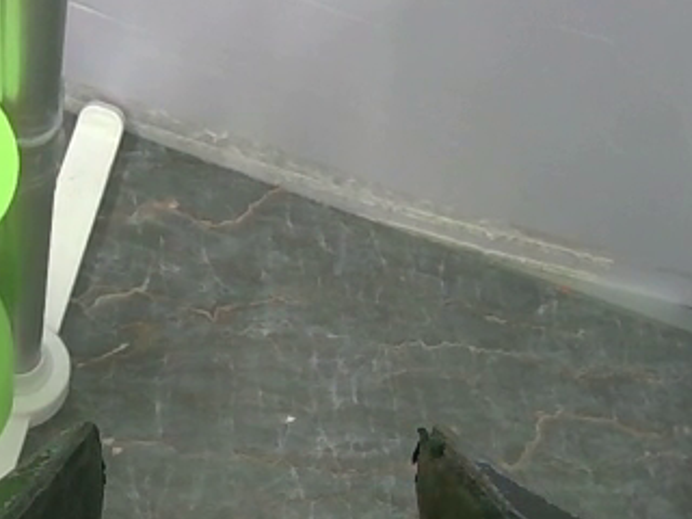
- Depth ordering question: pixel (373,453) in front of pixel (615,284) relative to the camera?
- Yes.
- How far is pixel (526,347) from where the picture was taken? A rough figure will do. Use a full sentence.
- The camera sees pixel (526,347) at a depth of 592mm.
- Looking at this photo, what's the depth of pixel (511,213)? A rough figure will do. Use a full sentence.
- Pixel (511,213) appears at a camera distance of 597mm.
- What's the straight distance from pixel (511,213) over to pixel (373,453)? A rough figure will do. Use a full sentence.
- Taking depth into account, pixel (511,213) and pixel (373,453) are 195mm apart.
